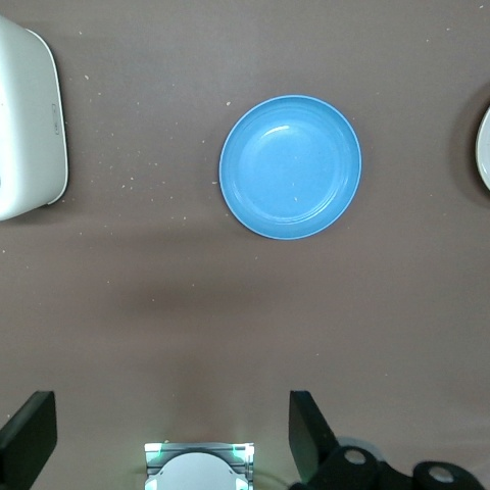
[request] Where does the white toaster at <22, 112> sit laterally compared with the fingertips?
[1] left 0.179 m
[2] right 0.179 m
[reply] 1
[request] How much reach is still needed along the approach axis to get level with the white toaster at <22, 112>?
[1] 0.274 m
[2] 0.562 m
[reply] 1
